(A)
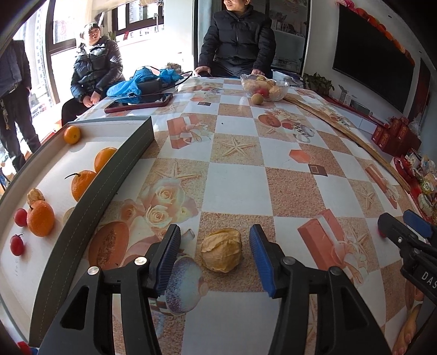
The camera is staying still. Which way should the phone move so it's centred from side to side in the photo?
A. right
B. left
A. right

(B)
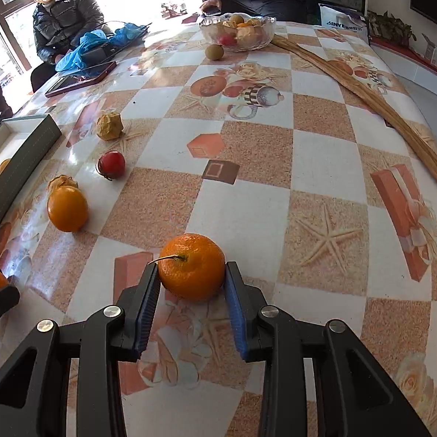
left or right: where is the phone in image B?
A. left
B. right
A. left

